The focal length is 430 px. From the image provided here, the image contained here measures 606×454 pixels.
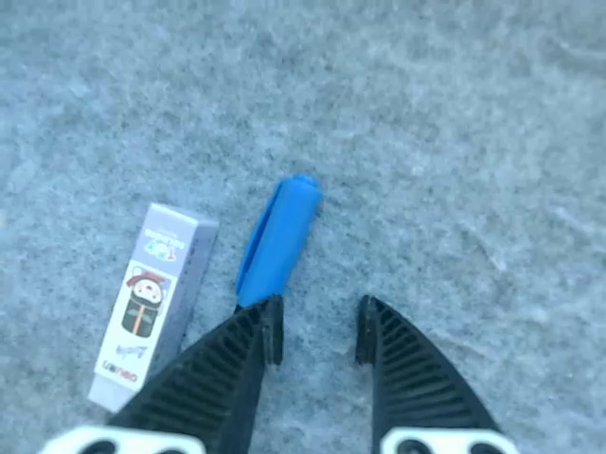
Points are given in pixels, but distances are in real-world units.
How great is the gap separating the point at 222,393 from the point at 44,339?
0.312 feet

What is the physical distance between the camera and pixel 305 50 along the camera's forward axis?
0.14 meters

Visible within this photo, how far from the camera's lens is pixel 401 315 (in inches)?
4.47

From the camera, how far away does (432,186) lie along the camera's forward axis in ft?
0.41

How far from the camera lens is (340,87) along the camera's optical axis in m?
0.13

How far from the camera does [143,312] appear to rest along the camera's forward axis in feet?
0.41

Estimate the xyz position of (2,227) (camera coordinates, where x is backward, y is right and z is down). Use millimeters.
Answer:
(-154, -112, 0)

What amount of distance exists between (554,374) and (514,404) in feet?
0.04

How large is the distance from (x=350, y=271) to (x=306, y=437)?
0.170 ft

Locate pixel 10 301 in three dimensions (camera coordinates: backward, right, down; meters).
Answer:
(-0.152, -0.108, 0.026)

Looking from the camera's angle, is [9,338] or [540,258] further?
[9,338]

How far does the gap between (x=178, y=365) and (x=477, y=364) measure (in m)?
0.08

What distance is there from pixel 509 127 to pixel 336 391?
91 millimetres

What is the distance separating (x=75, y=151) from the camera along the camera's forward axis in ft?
0.49

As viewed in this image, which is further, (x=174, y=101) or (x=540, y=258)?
(x=174, y=101)

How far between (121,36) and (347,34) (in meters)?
0.08

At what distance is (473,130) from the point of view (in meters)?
0.12

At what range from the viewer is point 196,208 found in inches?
5.50

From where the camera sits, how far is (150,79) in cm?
14.6

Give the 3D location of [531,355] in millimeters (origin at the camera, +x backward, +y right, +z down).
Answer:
(-117, 59, 35)

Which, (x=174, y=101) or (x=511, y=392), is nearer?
(x=511, y=392)
